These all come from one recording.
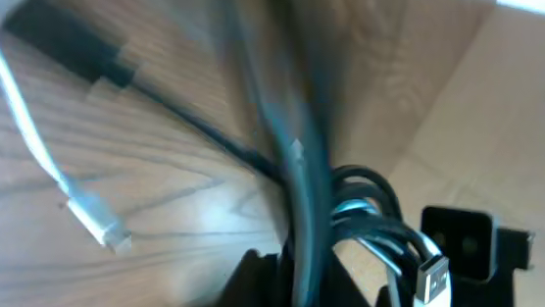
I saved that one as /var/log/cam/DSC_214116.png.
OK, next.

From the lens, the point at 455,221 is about 19.0 cm away.
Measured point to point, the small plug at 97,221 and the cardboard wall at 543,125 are 85.7 cm apart.
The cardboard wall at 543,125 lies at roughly 66.9 cm from the camera.
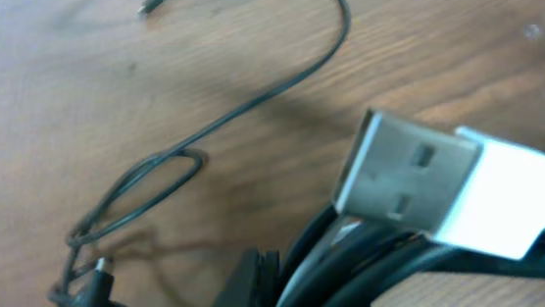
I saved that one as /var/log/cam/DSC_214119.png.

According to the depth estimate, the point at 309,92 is 24.3 cm from the camera.
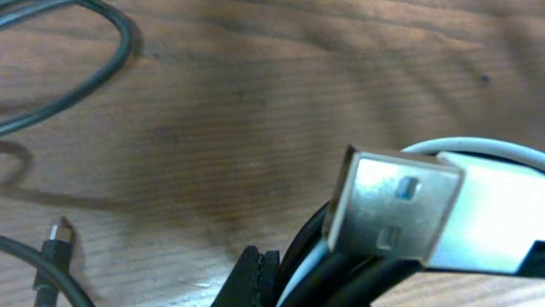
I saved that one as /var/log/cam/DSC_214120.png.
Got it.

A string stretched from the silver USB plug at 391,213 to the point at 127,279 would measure 13.0 cm.
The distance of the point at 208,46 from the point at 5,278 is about 13.0 cm.
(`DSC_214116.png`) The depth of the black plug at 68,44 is 15.7 cm.
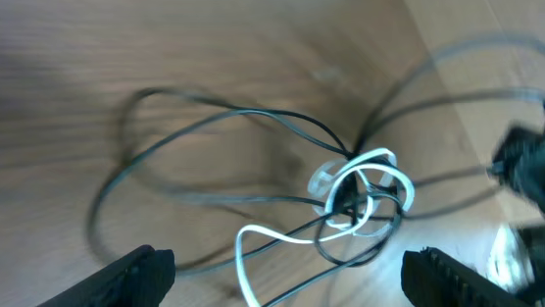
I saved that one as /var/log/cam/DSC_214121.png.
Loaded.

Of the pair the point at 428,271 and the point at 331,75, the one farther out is the point at 331,75.
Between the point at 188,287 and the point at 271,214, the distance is 11.5 cm.
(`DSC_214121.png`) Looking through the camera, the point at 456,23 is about 78.8 cm away.
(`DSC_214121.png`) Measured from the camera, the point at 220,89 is 36.2 cm away.
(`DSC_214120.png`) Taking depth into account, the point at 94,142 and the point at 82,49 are 4.2 cm apart.
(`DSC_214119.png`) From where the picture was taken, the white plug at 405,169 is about 5.4 cm away.
